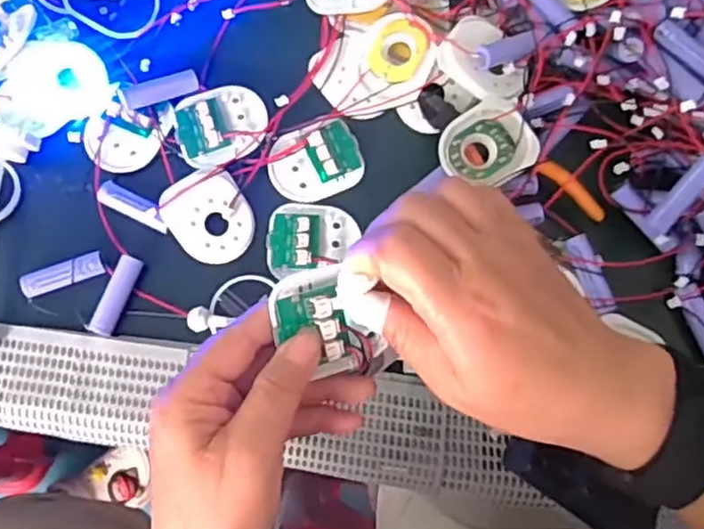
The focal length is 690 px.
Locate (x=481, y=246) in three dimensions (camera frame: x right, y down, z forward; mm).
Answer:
(51, -7, 272)

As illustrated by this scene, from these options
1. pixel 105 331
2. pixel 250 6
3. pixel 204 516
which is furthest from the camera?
pixel 250 6

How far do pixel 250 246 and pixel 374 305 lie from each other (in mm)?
158

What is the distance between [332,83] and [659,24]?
0.669 ft

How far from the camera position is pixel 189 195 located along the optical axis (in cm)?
42.1

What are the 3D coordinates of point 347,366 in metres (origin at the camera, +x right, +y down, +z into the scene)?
(-0.002, 0.046, 0.311)

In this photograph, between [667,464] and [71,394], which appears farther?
[71,394]

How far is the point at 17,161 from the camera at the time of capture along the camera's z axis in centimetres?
42.8

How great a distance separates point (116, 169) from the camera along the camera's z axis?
43.5 cm

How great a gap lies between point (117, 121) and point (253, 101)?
3.42 inches

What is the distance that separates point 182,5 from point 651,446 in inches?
15.06

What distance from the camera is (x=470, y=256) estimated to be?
266mm

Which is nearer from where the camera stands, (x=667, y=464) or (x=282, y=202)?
(x=667, y=464)

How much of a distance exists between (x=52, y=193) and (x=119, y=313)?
0.095 m

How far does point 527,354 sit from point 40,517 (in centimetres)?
46.1

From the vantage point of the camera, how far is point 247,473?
0.262m

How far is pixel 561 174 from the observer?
424mm

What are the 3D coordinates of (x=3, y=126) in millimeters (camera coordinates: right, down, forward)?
(-219, -86, 423)

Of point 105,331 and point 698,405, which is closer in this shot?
point 698,405

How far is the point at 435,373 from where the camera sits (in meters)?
0.280

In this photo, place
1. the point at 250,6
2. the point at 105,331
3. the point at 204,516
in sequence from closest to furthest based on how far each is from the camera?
the point at 204,516
the point at 105,331
the point at 250,6

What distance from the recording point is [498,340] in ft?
0.853

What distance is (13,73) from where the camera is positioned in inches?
16.40
